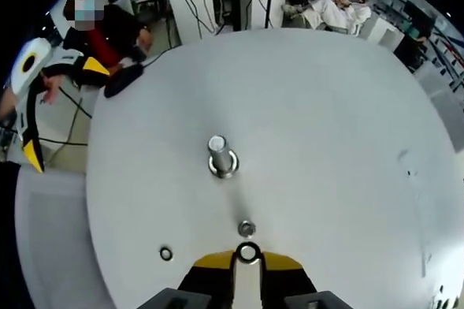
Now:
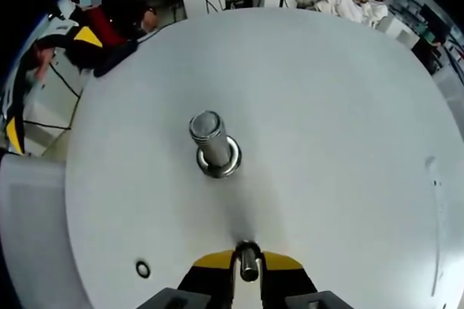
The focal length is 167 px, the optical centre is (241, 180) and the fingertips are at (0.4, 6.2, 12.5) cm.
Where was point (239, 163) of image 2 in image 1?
[237, 167]
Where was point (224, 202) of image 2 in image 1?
[229, 199]
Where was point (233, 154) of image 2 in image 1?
[233, 160]
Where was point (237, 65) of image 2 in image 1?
[231, 86]
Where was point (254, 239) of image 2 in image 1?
[254, 236]
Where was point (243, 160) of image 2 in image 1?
[241, 165]
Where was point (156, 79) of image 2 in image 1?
[164, 100]
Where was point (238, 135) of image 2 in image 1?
[236, 146]
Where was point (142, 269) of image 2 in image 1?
[165, 254]
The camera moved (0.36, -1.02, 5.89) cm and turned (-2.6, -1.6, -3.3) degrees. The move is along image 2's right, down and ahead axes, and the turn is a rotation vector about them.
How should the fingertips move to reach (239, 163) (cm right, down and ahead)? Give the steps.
Match in image 1: (237, 167)
Lens distortion: small
Without the rotation = (237, 167) rotated by (2.6, 1.6, 3.3) degrees = (243, 159)
Parallax in x = 243 - 239 = 4 px, too small to triangulate
Estimated depth: about 13.4 cm
Right of the camera = (x - centre x) * depth / focal length = (239 - 241) * 13.4 / 167 = -0.2 cm
Down from the camera = (y - centre y) * depth / focal length = (163 - 180) * 13.4 / 167 = -1.4 cm
Offset = (right, down, depth) - fingertips = (-0.2, -1.4, 13.4) - (0.4, 6.2, 12.5) = (-0.6, -7.6, 0.9) cm
Between the fingers? no
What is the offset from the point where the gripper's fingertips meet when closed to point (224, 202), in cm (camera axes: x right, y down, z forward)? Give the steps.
Match in image 1: (229, 199)
Lens distortion: too large to triangulate
Estimated depth: about 14.3 cm
Right of the camera = (x - centre x) * depth / focal length = (224 - 241) * 14.3 / 167 = -1.5 cm
Down from the camera = (y - centre y) * depth / focal length = (202 - 180) * 14.3 / 167 = 1.9 cm
Offset = (right, down, depth) - fingertips = (-1.5, 1.9, 14.3) - (0.4, 6.2, 12.5) = (-1.9, -4.3, 1.8) cm
Between the fingers? no
